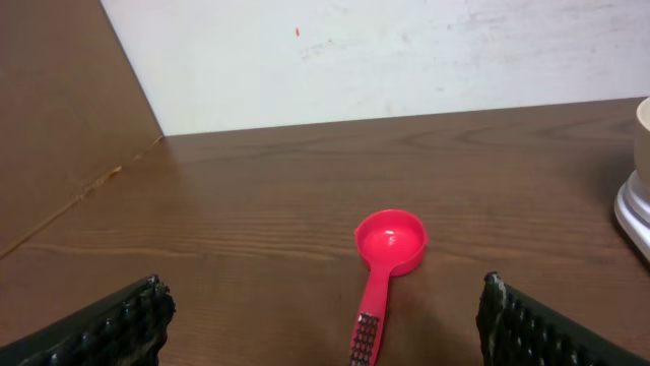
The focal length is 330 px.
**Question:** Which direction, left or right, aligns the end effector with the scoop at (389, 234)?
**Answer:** Right

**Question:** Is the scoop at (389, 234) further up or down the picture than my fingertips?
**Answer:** Up

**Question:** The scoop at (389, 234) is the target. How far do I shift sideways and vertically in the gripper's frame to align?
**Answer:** Right: 61 mm; down: 120 mm

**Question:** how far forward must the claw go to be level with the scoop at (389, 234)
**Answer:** 204 mm

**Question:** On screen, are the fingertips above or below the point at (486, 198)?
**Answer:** Below

